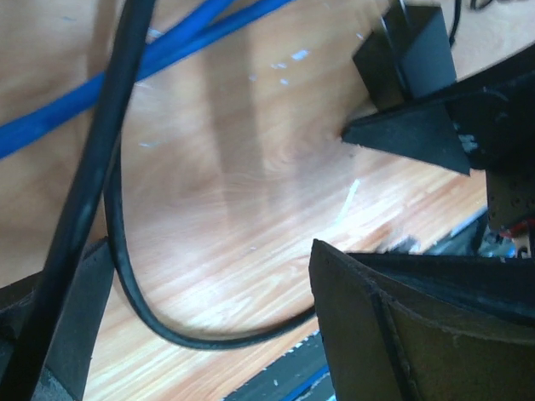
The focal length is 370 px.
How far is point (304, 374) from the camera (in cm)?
31.0
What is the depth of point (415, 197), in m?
0.28
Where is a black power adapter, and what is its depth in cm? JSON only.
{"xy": [403, 55], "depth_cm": 16.6}
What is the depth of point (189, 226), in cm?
17.2
